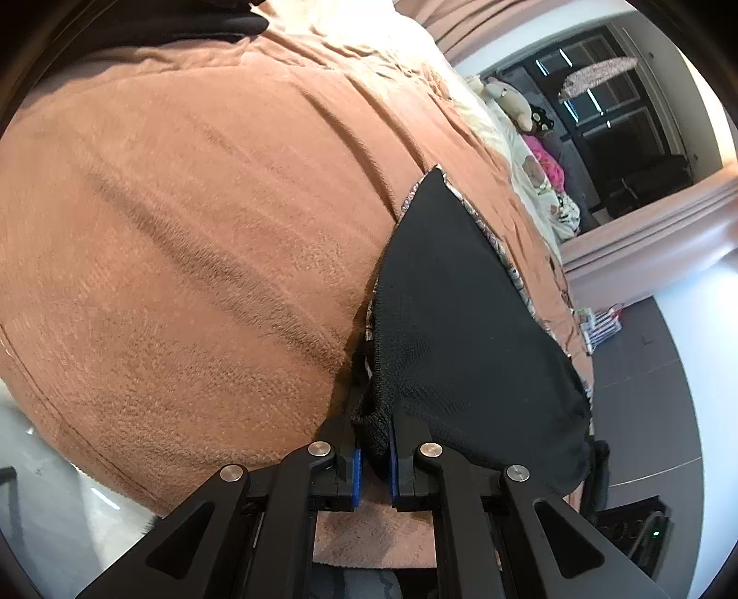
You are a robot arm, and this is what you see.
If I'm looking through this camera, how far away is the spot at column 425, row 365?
The camera is 0.155 meters from the spot at column 425, row 365.
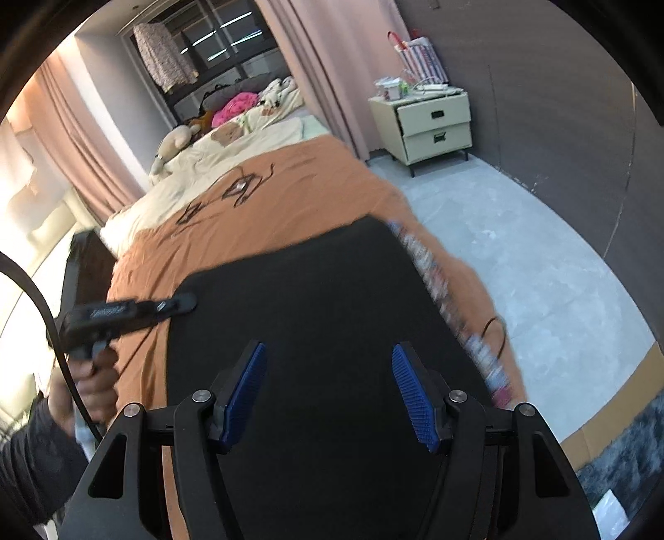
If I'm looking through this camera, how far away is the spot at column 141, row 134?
The camera is 1.238 meters from the spot at column 141, row 134.
